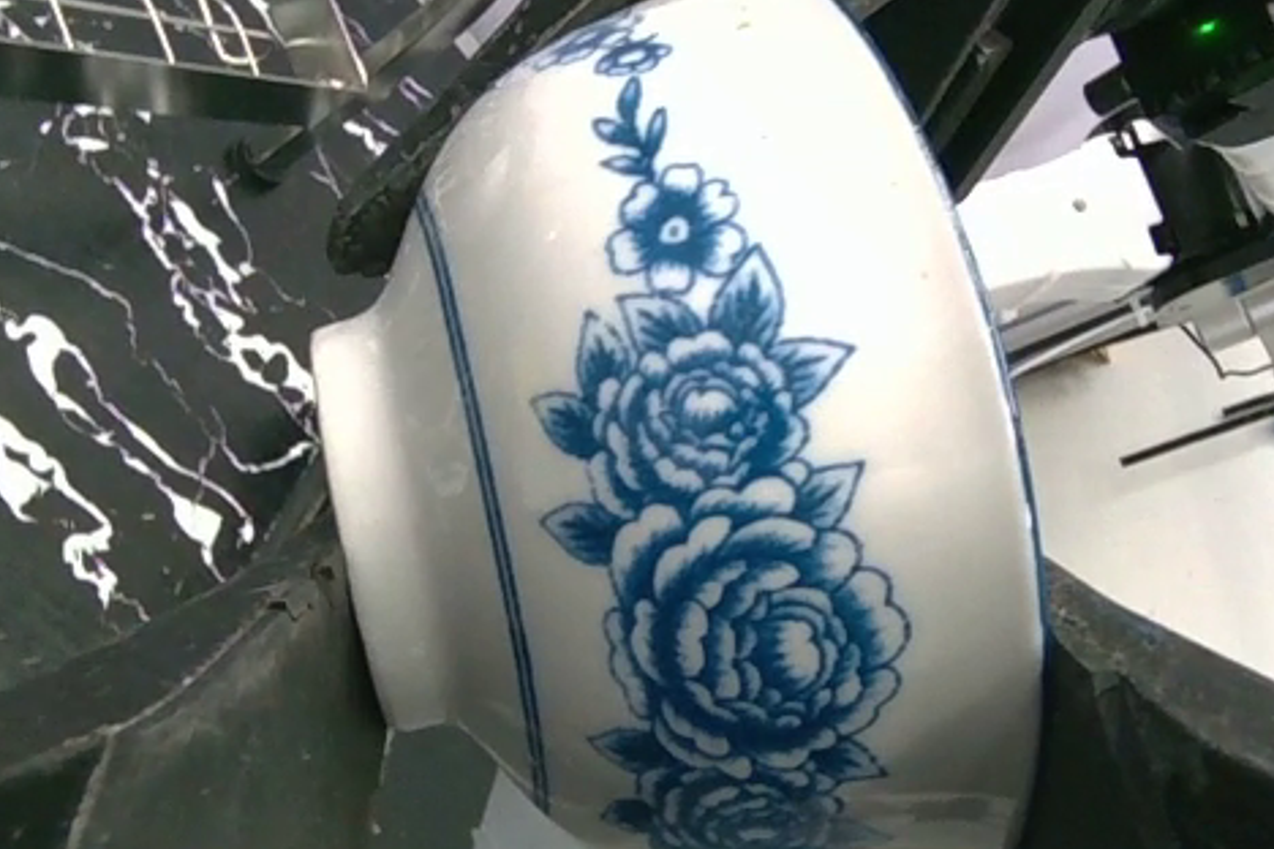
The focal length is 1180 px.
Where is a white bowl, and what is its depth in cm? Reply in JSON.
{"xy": [668, 414], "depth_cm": 9.9}
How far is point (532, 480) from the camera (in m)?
0.103
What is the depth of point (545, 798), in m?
0.112
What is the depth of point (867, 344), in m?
0.098
